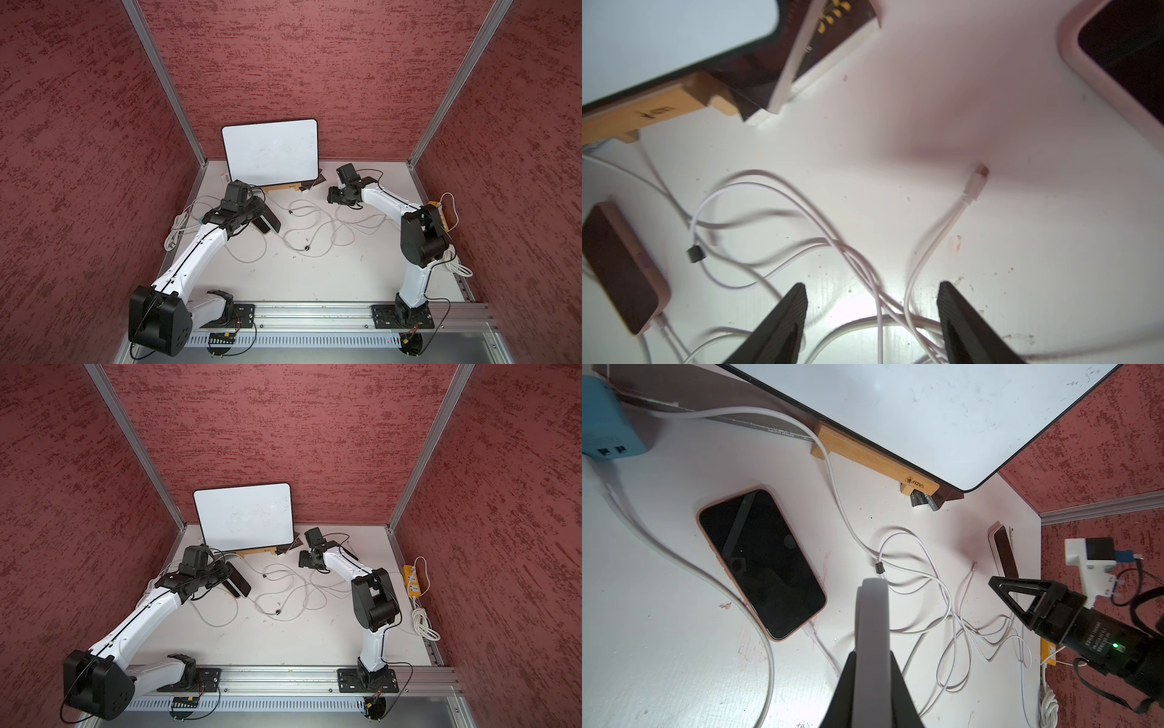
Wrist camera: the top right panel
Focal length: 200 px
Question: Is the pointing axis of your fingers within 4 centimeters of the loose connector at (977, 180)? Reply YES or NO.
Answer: NO

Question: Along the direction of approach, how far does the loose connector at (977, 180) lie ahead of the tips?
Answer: approx. 7.9 centimeters

